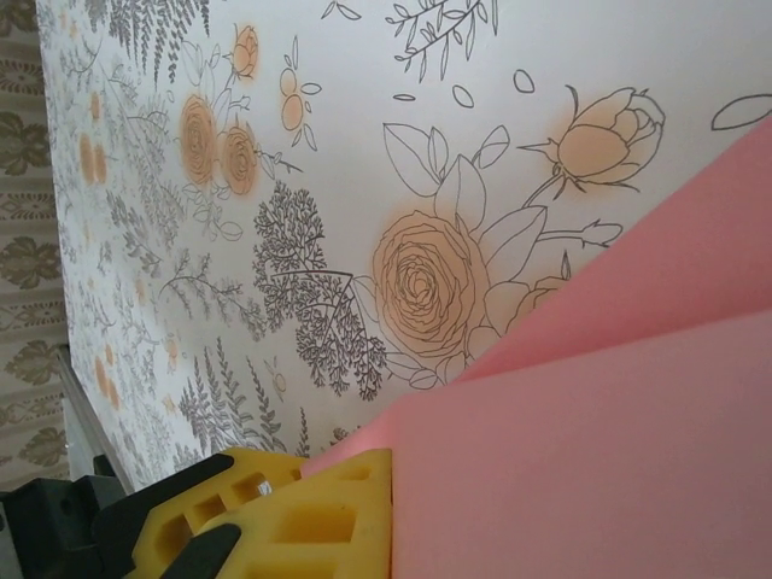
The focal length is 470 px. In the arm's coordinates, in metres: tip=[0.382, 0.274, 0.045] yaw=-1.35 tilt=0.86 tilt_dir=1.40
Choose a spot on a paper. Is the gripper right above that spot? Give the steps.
Paper: pixel (603, 434)
Going straight down, the gripper lands at: (491, 419)
Gap right in the picture ≈ 0.040 m
Gap up in the picture ≈ 0.021 m (measured parallel to the ground, though from here the point appears below the landing spot)
Picture right, in the arm's axes = (cos(yaw), sin(yaw)) = (cos(-1.35), sin(-1.35)) = (0.219, -0.976)
Picture up, in the arm's axes = (-sin(yaw), cos(yaw)) = (0.976, 0.219)
Move = gap right × picture right + gap up × picture up = 0.040 × (0.219, -0.976) + 0.021 × (0.976, 0.219) = (0.029, -0.034) m
Goal = tip + move = (0.382, 0.274) + (0.029, -0.034) = (0.411, 0.240) m
Length of the move = √(0.029² + (-0.034)²) = 0.045 m
Lined up (within 0.02 m)? 0.045 ≥ 0.02, so no
